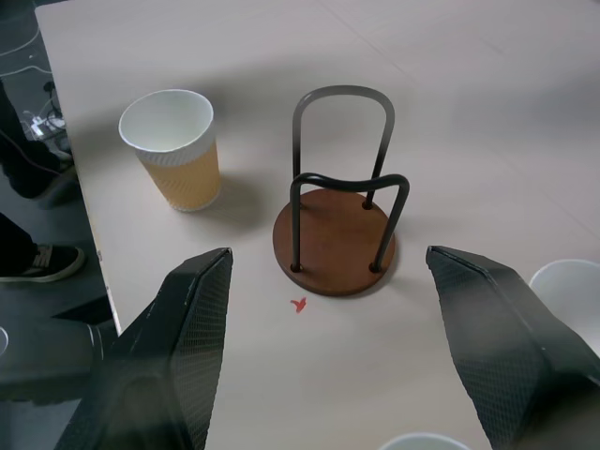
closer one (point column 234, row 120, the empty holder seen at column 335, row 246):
The empty holder seen at column 335, row 246.
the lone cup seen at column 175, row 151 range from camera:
273 mm.
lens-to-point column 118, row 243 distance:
325 mm.
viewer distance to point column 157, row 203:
349 mm.
